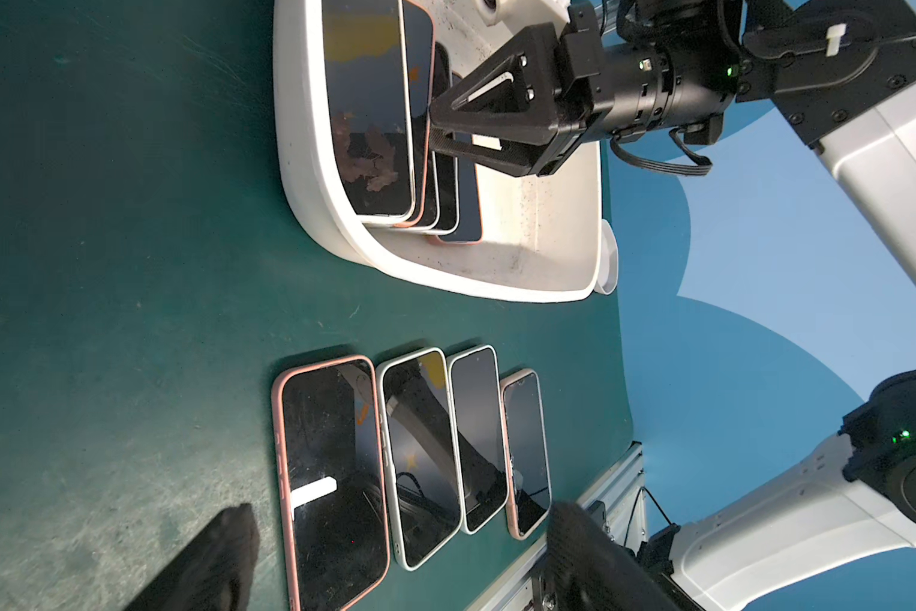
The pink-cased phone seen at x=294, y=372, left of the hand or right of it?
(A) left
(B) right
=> A
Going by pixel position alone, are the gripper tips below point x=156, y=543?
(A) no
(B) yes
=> A
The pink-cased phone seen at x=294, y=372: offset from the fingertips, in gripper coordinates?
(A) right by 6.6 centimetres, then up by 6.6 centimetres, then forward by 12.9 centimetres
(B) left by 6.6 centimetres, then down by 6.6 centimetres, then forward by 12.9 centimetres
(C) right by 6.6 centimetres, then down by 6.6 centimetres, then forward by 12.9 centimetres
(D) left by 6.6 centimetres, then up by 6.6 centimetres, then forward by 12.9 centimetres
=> B
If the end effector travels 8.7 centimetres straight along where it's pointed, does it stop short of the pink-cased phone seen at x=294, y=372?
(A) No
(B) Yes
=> B
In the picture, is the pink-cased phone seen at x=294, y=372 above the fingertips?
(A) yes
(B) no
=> A
